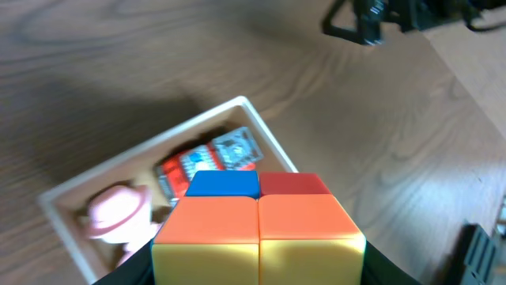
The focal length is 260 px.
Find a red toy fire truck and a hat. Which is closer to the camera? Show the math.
Red toy fire truck: pixel (231, 153), depth ≈ 26.1 cm
Hat: pixel (116, 205), depth ≈ 22.8 cm
Comparison: 22.8 < 26.1
Answer: hat
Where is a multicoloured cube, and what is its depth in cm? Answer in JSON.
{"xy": [285, 238], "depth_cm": 6.0}
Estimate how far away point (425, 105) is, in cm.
57.9
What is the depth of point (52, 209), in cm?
17.0
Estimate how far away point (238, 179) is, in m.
0.09
